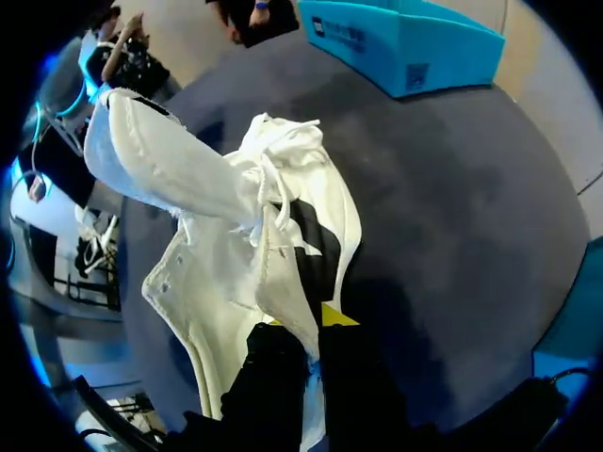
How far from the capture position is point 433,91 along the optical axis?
0.222 meters

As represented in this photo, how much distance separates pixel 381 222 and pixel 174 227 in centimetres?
29.0

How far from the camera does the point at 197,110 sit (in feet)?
1.155

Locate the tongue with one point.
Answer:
(160, 160)

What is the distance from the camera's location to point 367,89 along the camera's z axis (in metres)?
0.247

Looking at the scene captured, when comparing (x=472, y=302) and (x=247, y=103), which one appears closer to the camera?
(x=472, y=302)

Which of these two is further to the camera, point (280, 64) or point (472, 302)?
point (280, 64)

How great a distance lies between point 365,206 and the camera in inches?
7.75

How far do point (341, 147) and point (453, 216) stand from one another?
152 millimetres

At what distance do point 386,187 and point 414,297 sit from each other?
0.114 m

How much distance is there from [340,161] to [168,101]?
771 mm

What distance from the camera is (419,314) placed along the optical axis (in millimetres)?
155

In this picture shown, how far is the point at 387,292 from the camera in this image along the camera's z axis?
0.554 feet

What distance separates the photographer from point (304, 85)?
0.919 feet

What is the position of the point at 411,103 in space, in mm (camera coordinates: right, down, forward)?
(143, -191, 224)

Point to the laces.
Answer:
[274, 141]

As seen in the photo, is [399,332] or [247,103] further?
[247,103]

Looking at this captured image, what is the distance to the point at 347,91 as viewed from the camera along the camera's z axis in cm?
25.3

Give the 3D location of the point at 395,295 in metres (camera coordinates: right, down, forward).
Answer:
(0.074, 0.059, 0.167)
